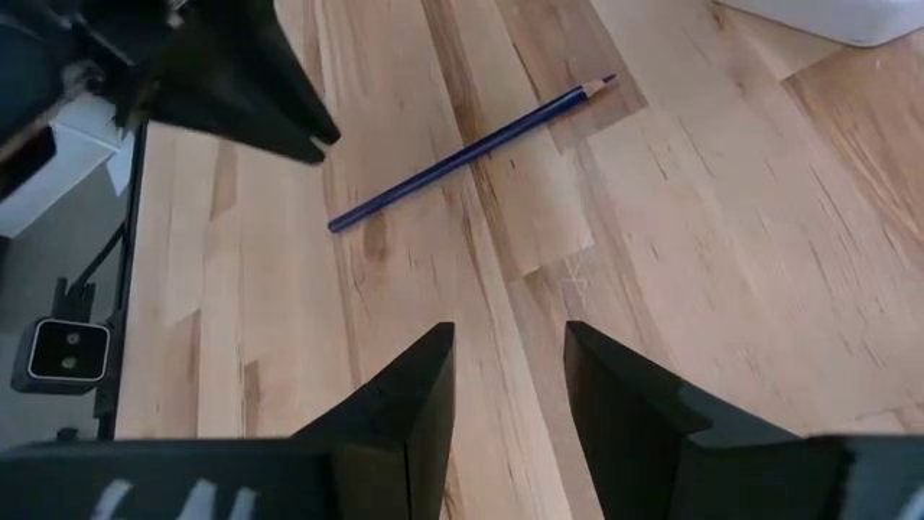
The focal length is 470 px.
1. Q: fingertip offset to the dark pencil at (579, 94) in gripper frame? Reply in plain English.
You'd move 4.1 cm to the right, 5.1 cm up and 13.8 cm forward.
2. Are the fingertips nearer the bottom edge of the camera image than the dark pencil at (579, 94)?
Yes.
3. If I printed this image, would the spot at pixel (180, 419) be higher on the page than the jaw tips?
No.
